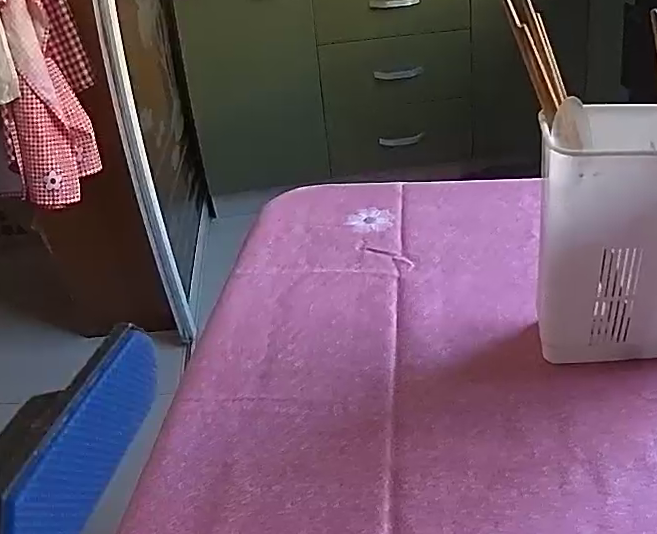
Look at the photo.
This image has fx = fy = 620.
Input: Estimate the camera's range to the surface at [172, 327]. Answer in meters. Roughly is fine. Format: JSON
Output: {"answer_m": 1.5}
Input: How far do you reckon the surface at [624, 98] is from the surface at [172, 327]? Answer in meters. Roughly is fine. Format: JSON
Output: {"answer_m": 1.4}
Input: Need depth of the surface at [191, 175] from the camera. Answer in meters. Roughly is fine. Format: JSON
Output: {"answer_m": 1.9}
Input: What's the depth of the surface at [624, 98] in this frame? Answer in meters. Roughly is fine. Format: JSON
Output: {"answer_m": 1.6}
